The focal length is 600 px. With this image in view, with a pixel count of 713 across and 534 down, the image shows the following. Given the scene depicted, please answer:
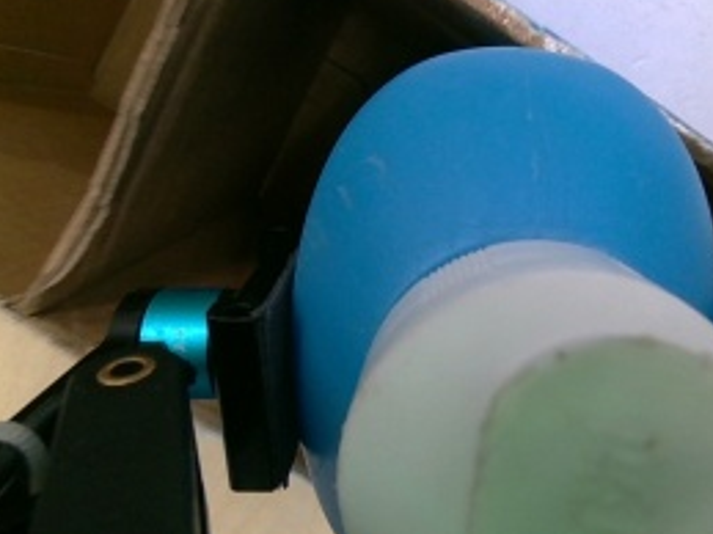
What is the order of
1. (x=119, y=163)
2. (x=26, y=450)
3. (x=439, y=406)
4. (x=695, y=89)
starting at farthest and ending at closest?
(x=695, y=89)
(x=119, y=163)
(x=26, y=450)
(x=439, y=406)

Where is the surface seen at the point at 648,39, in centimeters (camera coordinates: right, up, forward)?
(12.5, 9.8, 24.0)

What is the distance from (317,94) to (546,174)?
0.662ft

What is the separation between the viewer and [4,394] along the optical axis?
358 mm

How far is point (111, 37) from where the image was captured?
0.898ft

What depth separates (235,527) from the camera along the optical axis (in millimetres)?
339

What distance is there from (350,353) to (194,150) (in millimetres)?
93

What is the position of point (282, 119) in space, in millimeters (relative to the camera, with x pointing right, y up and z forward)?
(-29, 60, 245)

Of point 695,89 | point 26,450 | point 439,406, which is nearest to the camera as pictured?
point 439,406

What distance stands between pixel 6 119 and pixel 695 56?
0.264 m

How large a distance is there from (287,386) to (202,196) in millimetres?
109

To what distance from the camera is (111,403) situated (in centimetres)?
7.3

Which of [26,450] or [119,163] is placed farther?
[119,163]

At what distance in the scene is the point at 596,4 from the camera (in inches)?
9.46

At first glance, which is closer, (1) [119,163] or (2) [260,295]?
(2) [260,295]

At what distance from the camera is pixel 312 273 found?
3.50 inches

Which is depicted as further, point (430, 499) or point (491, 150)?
point (491, 150)

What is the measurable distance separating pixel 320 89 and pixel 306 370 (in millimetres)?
197

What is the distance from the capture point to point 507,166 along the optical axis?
0.077 metres

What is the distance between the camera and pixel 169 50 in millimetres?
111

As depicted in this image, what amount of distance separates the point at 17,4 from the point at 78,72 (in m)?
0.050

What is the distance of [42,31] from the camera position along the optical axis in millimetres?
238

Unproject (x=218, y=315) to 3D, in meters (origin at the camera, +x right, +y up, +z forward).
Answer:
(-0.018, -0.006, 0.084)
